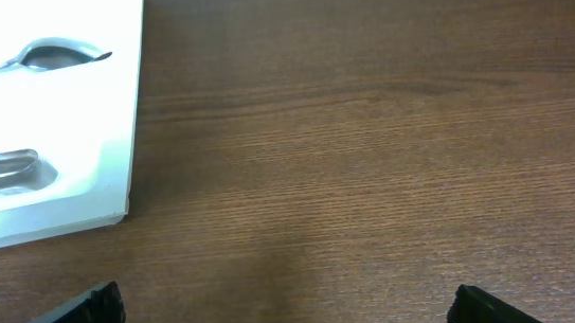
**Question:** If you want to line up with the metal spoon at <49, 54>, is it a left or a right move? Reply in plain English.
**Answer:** From what I can see, left.

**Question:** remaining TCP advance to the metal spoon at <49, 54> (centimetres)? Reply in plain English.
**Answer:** About 21.9cm.

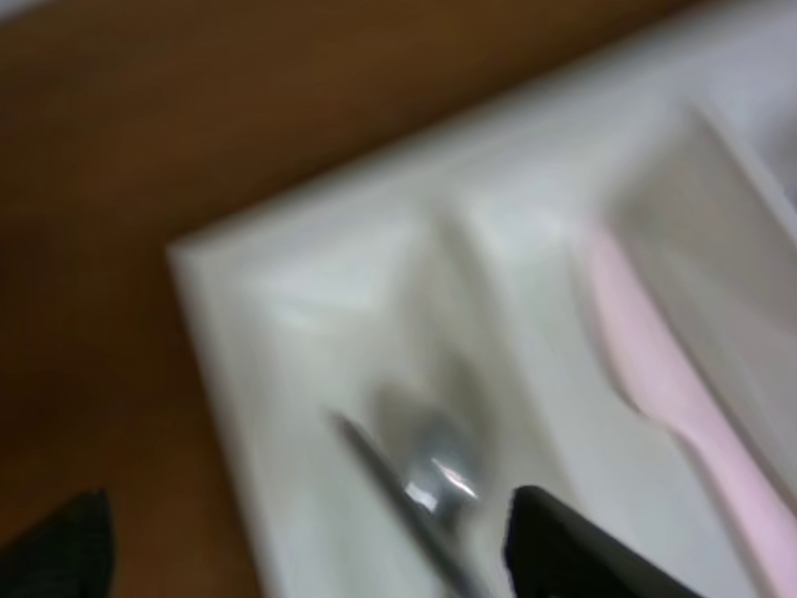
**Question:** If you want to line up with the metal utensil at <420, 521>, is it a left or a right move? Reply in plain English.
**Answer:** From what I can see, right.

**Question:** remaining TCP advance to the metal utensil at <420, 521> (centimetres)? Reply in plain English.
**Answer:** About 9.4cm.

